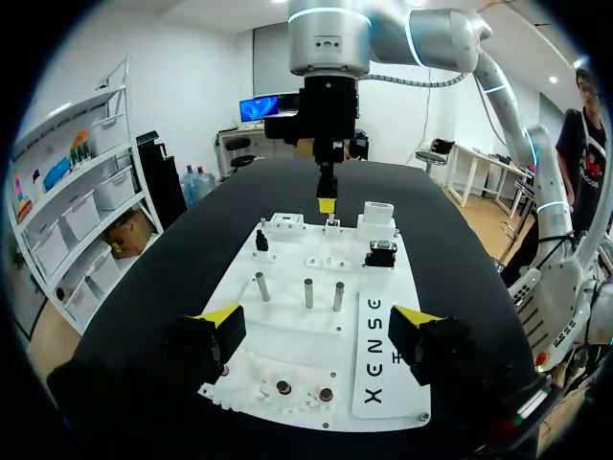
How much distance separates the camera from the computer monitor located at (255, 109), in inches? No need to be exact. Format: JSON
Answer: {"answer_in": 97}
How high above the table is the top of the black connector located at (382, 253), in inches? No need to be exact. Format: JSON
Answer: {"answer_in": 2}
